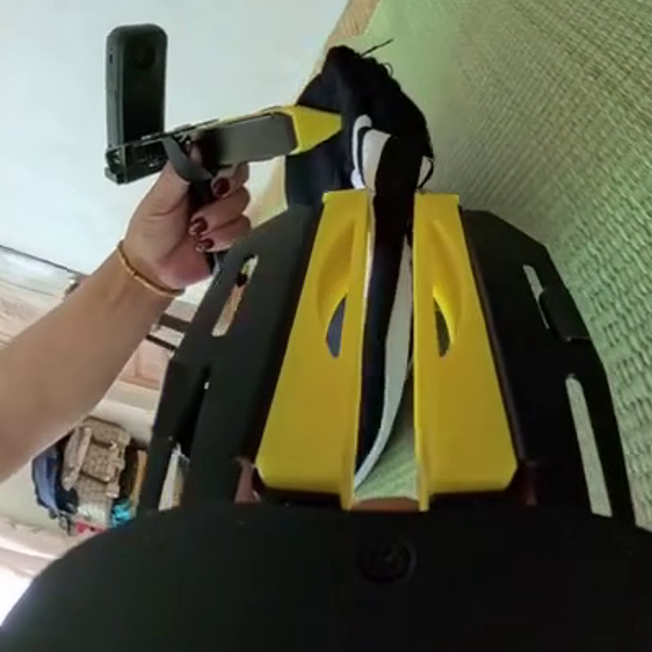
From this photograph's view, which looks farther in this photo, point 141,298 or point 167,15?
point 167,15

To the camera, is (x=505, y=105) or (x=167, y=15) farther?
(x=167, y=15)

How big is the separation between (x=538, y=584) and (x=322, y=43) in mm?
1255

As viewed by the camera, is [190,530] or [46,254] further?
[46,254]

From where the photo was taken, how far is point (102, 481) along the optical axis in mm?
2695

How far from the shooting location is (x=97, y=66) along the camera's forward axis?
42.97 inches

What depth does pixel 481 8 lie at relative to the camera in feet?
1.116

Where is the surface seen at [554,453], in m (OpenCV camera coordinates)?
(0.034, 0.021, 0.064)

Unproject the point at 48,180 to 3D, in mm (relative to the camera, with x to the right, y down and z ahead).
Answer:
(-1014, -454, 1440)

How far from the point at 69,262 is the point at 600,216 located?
2.012 metres

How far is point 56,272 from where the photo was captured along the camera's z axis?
1848 mm

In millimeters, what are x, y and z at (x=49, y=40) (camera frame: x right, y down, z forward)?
(-841, -753, 1027)

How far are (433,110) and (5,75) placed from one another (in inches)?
56.46

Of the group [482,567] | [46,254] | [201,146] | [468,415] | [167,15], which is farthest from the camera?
[46,254]

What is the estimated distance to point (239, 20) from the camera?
1003 millimetres

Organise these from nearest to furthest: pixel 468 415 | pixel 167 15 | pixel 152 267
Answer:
pixel 468 415 < pixel 152 267 < pixel 167 15

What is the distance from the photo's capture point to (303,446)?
0.071 meters

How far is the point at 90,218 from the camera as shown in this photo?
1.573 meters

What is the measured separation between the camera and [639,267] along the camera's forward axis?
0.167 metres

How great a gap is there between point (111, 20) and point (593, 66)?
1.272m

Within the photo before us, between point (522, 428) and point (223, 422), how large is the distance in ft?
0.152

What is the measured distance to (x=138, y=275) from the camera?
346 mm

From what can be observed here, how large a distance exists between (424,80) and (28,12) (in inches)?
49.17
